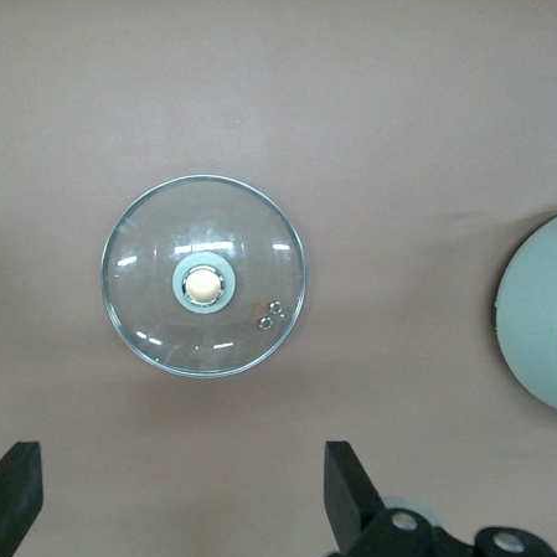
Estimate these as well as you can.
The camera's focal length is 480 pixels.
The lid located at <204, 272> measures 238 mm across.
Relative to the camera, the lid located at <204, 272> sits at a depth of 510 mm.
